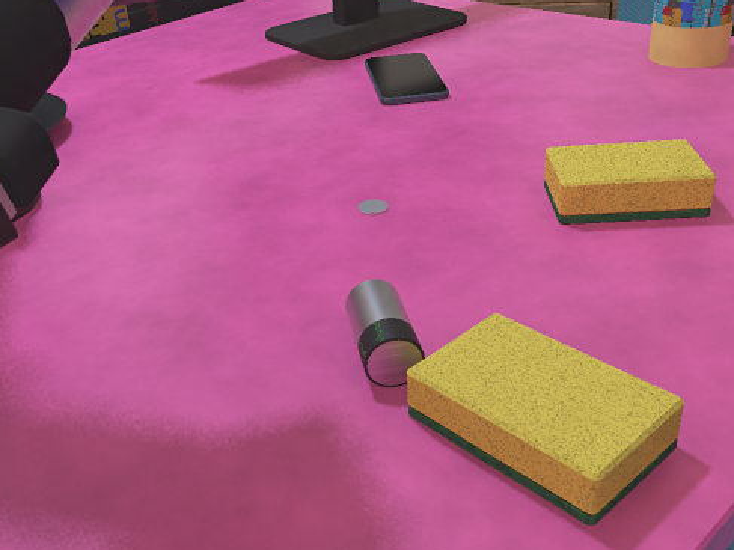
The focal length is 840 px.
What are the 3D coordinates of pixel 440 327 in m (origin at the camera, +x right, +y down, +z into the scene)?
(0.044, 0.031, 0.503)

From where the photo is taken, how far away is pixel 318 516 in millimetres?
381

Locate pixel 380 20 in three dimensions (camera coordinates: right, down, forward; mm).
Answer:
(17, -325, 1078)

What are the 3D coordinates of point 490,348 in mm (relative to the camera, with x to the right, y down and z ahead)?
(63, 38, 433)

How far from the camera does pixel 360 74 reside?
3.038 ft

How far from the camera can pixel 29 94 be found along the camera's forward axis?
1.041 feet

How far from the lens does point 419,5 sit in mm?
1129

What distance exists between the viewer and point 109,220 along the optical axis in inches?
25.74

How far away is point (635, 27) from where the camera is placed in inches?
39.52

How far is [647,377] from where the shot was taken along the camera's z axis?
0.45 m

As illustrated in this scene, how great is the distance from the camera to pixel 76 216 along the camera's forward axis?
0.67 m

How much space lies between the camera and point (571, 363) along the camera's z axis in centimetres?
41.9
